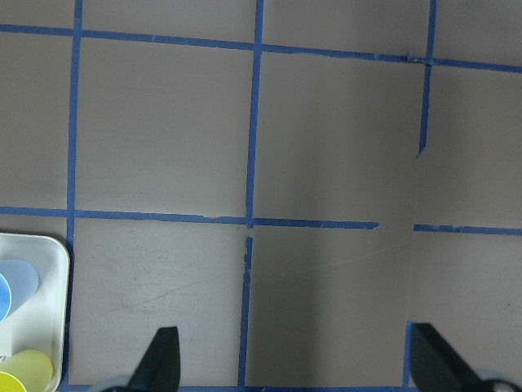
whats the distance to the cup at [19, 275] from the gripper fingers
(in cm) Format: JSON Answer: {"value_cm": 43.1}
